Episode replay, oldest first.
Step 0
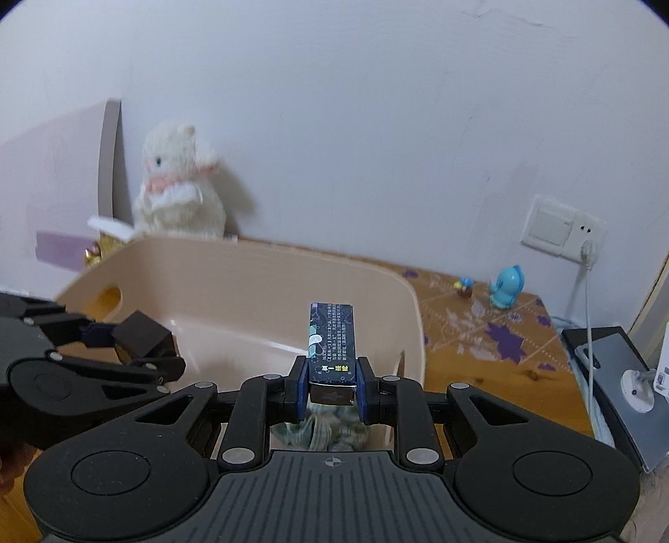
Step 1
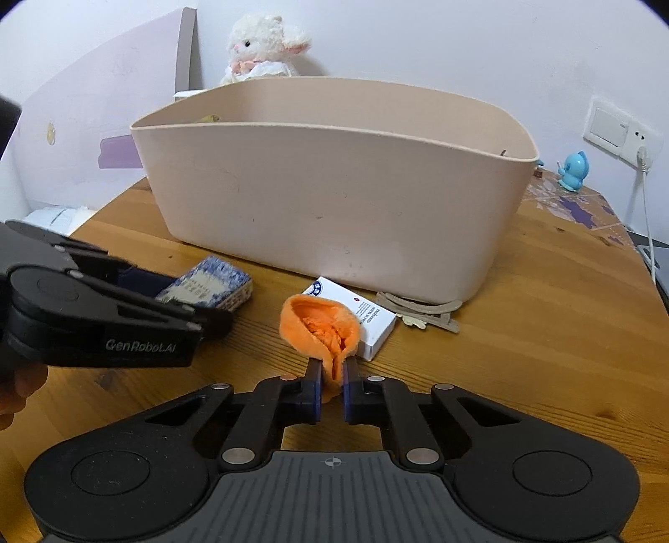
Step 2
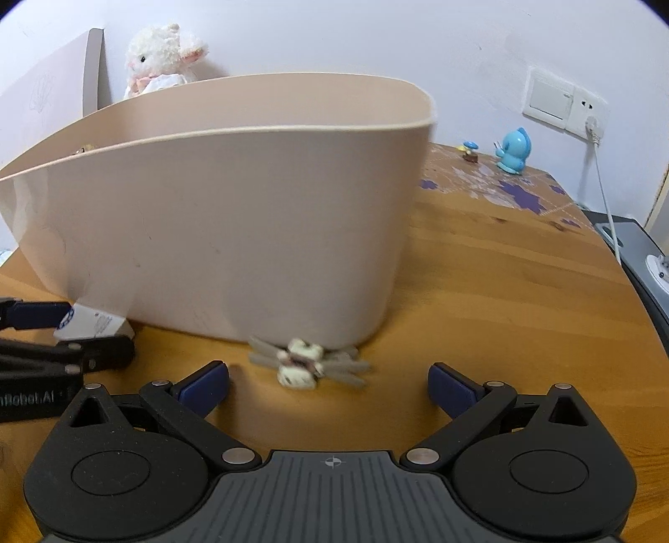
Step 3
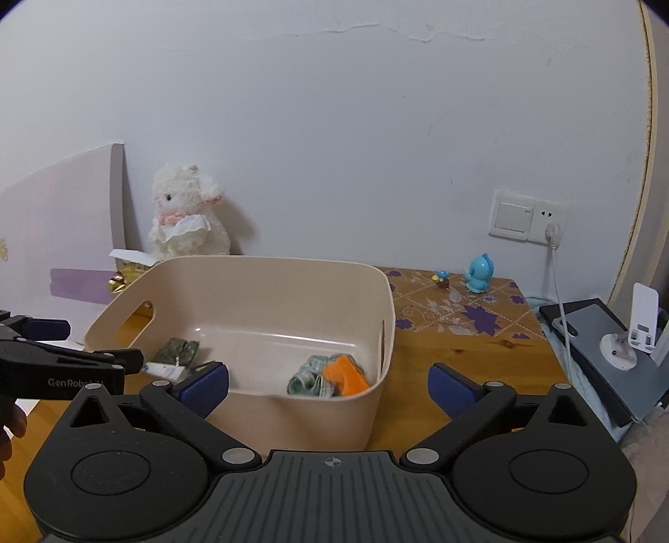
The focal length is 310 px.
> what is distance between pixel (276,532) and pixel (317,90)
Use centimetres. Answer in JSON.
{"estimate_cm": 60}
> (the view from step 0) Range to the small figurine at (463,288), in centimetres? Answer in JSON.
{"estimate_cm": 46}
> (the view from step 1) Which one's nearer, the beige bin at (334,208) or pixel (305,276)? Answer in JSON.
{"estimate": "beige bin at (334,208)"}
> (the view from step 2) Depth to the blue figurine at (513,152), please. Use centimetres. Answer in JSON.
{"estimate_cm": 36}
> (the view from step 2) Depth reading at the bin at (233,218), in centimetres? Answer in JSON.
{"estimate_cm": 10}
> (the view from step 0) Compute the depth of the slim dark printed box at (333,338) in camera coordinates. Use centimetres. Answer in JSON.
{"estimate_cm": 13}
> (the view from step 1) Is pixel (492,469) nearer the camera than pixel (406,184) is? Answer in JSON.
{"estimate": true}
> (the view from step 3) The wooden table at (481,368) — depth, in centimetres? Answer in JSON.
{"estimate_cm": 37}
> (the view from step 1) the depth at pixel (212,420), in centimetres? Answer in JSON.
{"estimate_cm": 7}
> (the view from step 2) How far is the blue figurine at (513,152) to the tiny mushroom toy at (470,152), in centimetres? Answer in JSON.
{"estimate_cm": 7}
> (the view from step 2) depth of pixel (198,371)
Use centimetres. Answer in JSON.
{"estimate_cm": 11}
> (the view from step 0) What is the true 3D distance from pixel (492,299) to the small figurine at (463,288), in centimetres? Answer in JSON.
{"estimate_cm": 6}
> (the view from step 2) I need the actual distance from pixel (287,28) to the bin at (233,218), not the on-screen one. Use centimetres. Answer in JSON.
{"estimate_cm": 48}
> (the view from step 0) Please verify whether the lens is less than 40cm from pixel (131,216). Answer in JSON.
{"estimate": false}
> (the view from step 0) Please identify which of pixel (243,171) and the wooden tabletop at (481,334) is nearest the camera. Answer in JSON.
{"estimate": "wooden tabletop at (481,334)"}
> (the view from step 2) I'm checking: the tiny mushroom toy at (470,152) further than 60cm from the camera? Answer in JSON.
{"estimate": false}
